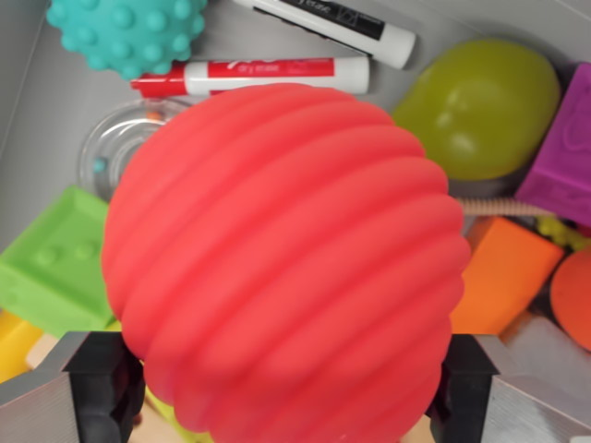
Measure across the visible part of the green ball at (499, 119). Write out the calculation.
True size ≈ 6.2 cm
Endpoints: (438, 59), (534, 154)
Apparent size = √((534 - 438)² + (154 - 59)²) = 135 px
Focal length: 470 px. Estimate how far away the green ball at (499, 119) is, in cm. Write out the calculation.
Distance from the camera = focal length · true size / apparent size = 470 · 6.2 / 135 = 21.6 cm
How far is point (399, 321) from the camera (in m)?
0.077
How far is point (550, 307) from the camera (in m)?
0.270
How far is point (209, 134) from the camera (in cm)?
8.1
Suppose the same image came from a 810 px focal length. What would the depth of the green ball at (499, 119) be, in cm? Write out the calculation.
Distance from the camera = focal length · true size / apparent size = 810 · 6.2 / 135 = 37.2 cm
